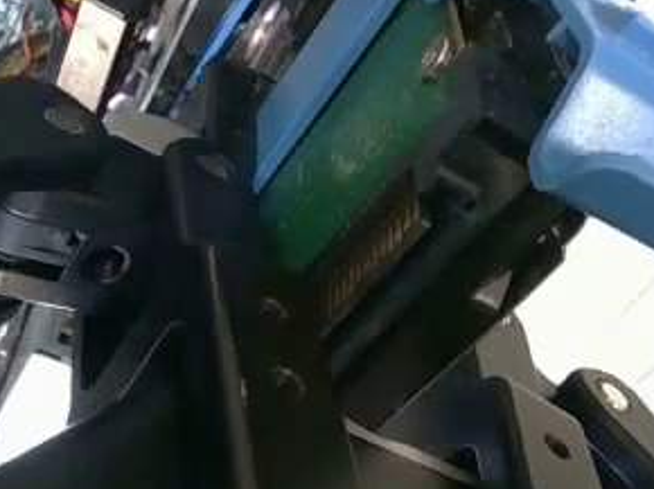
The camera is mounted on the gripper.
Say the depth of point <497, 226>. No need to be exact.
0.10 meters
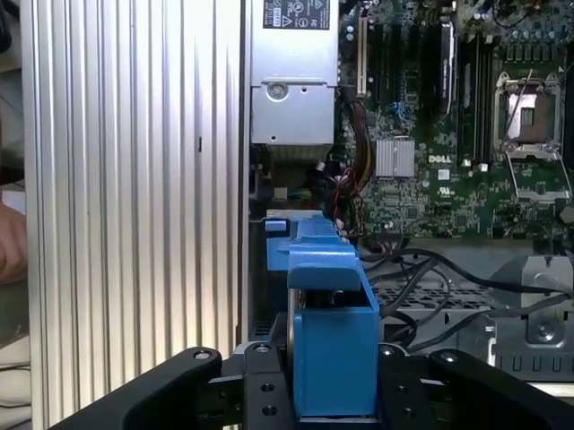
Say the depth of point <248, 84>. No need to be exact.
0.26 meters
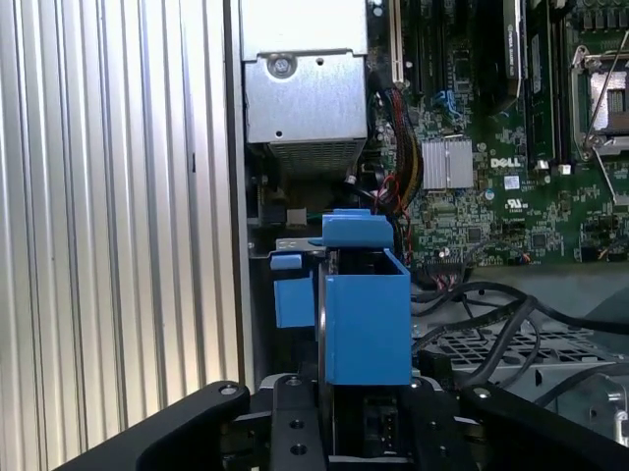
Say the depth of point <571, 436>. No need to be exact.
0.09 meters
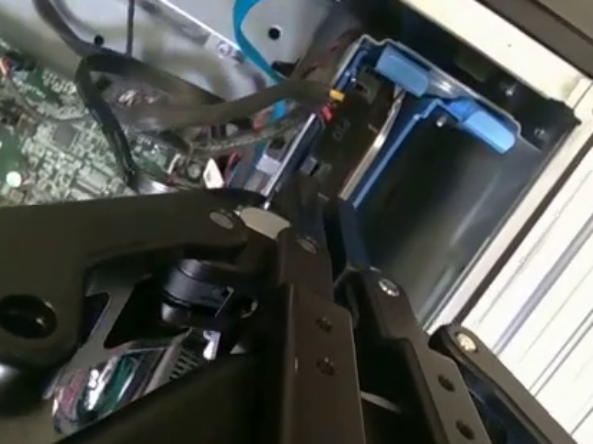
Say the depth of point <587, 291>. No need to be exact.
0.35 meters
